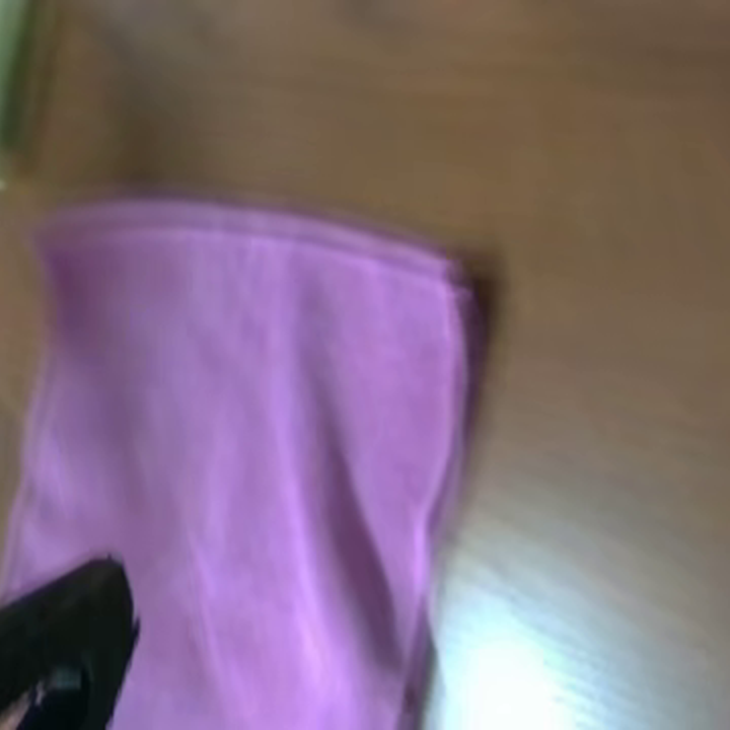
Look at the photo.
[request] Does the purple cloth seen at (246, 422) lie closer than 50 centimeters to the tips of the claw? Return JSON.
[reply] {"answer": true}
